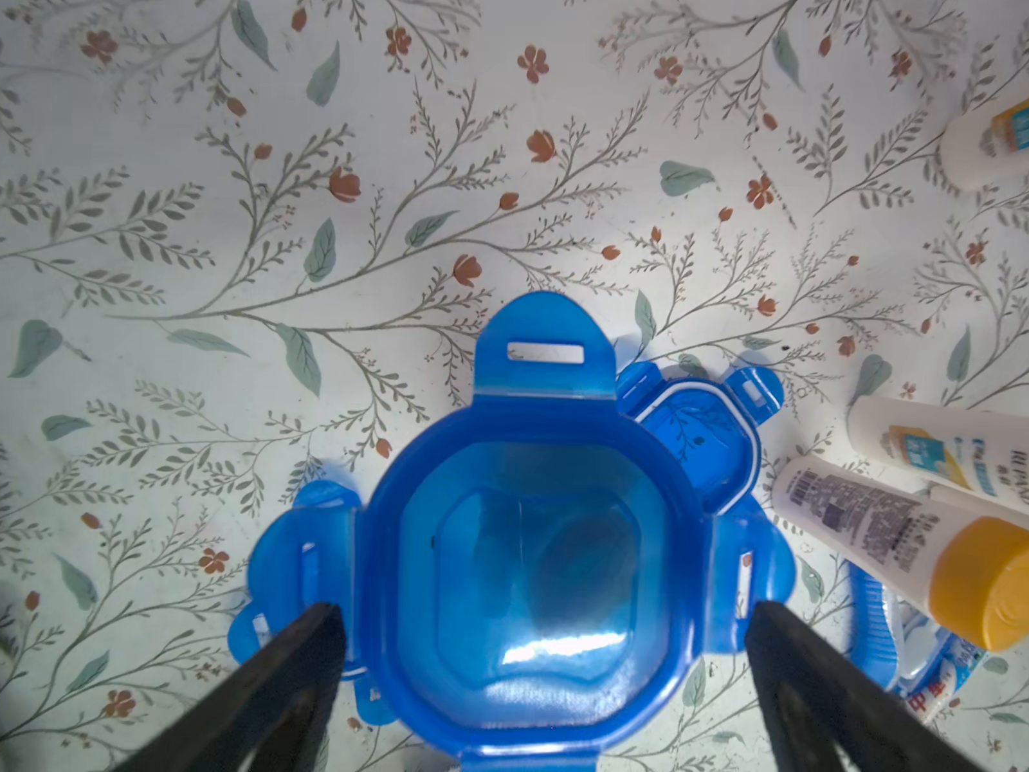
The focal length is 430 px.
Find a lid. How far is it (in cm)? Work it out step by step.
Position in the image: (996, 569)
Opposite edges: (961, 637), (1022, 529)
Span in the image = √((1022 - 961)² + (637 - 529)²) = 124 px
Actual span ≈ 4.1 cm
Depth = focal length × actual span / span in the image = 430 × 4.1 / 124 = 14.2 cm
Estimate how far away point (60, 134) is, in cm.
21.0
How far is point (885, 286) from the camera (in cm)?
24.7
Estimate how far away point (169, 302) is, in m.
0.220
